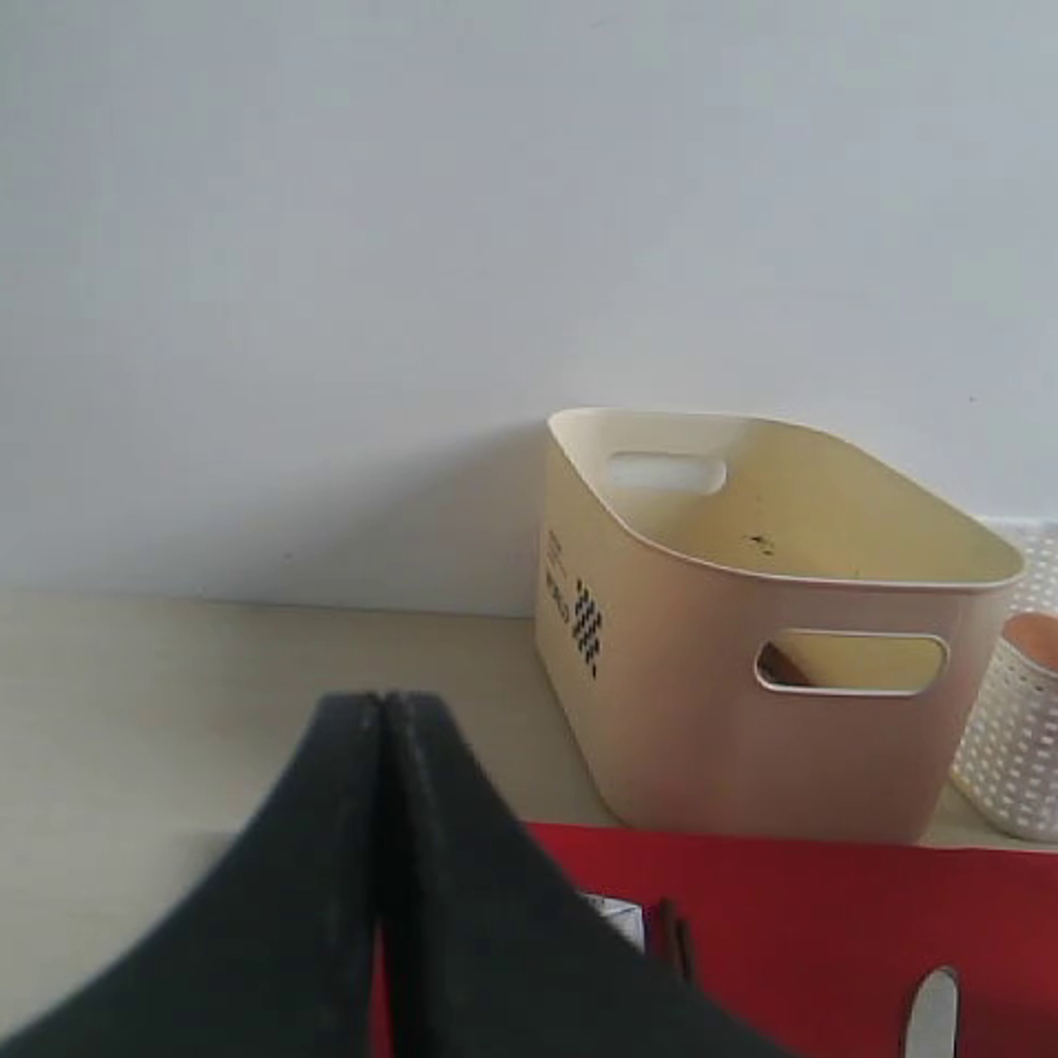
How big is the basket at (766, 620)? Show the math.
Real span ≈ 23.1 cm
Edge pixels: (536, 611), (993, 644)
Span in pixels = √((993 − 536)² + (644 − 611)²) = 458 px
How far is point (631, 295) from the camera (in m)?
0.608
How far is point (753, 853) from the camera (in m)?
0.470
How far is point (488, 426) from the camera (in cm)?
63.5
